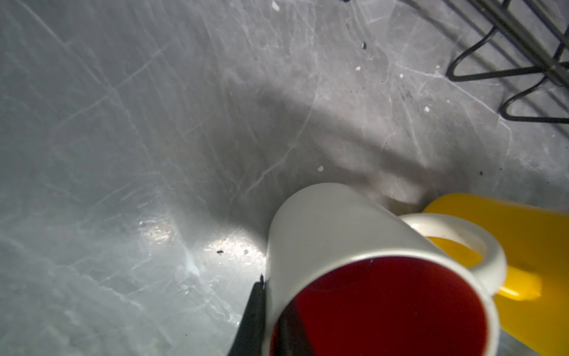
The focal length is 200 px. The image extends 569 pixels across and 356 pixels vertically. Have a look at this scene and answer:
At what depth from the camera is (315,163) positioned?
150 millimetres

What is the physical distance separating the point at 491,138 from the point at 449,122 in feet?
0.189

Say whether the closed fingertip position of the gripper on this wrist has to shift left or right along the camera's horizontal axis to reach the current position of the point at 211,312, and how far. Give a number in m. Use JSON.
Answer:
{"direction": "left", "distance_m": 0.045}

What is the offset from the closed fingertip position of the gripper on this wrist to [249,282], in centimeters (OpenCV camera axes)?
(-1.7, 2.2, 5.7)

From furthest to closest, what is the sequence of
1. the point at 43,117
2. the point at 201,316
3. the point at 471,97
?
the point at 471,97 → the point at 201,316 → the point at 43,117

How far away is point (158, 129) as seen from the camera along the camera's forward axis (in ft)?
0.395

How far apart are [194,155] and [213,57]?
0.190 feet

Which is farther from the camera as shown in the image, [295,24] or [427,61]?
[427,61]

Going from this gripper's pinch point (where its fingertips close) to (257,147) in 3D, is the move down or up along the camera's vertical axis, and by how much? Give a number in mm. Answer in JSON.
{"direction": "up", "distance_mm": 72}

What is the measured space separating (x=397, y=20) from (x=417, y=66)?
0.036m

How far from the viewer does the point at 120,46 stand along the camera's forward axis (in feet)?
0.359

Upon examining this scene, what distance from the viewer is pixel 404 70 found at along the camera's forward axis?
6.12 inches

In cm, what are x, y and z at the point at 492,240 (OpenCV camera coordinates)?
(10.2, 2.6, 9.2)

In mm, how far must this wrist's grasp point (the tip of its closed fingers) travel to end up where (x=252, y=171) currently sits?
73

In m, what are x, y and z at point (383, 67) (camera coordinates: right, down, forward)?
(0.084, -0.080, 0.151)

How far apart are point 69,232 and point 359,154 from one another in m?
0.199

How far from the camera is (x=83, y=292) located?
0.125 meters

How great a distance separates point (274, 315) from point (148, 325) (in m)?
0.125

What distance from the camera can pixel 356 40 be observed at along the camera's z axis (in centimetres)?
14.2

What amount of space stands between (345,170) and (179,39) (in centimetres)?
13.8

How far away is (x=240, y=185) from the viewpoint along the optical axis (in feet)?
0.454

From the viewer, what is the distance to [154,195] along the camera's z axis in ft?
0.413

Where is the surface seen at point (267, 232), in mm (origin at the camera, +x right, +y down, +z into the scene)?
(-4, 36, 149)

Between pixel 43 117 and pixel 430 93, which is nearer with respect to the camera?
pixel 43 117

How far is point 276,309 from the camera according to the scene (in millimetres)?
66

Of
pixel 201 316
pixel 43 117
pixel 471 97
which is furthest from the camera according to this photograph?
pixel 471 97
